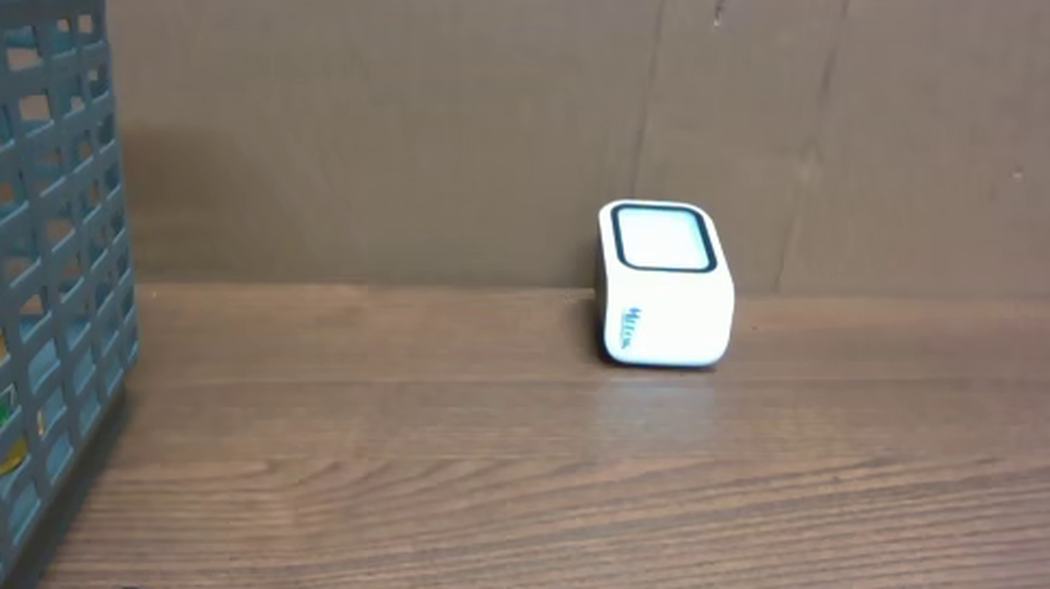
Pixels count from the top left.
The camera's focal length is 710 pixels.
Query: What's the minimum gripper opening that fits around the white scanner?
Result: about 0.094 m
